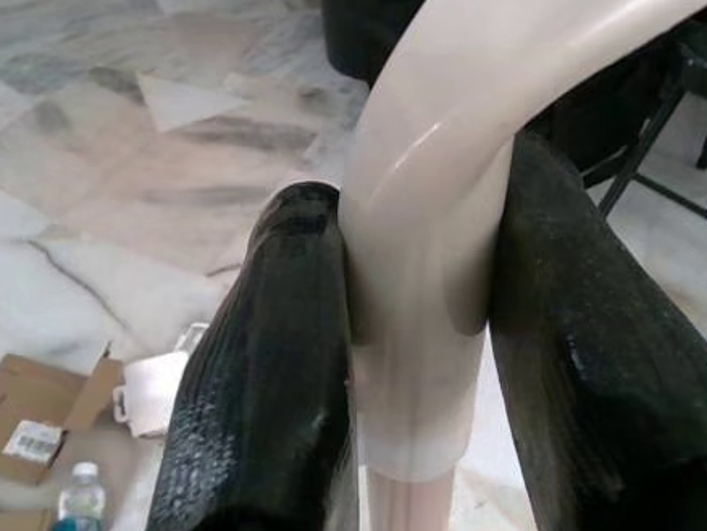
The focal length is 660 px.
Which is nearer in depth, point (26, 488) or point (423, 349)? Point (423, 349)
Give me the range from the camera to point (120, 351). I need it in millimetres. No need to be exact. Approximately 911 mm
What is the direct line distance between point (26, 488) and point (423, 349) in millimetres? No need to be exact. Approximately 831 mm
From the camera, how far is point (25, 181) in millimetres? No need to be exact. Approximately 1149 mm
Looking at this photo, would you say point (152, 323) is nearer to the camera than point (301, 136)? True or false? True
For this image, determine the depth of point (29, 75). I need it in millimetres. No need to be exact. Approximately 1388 mm
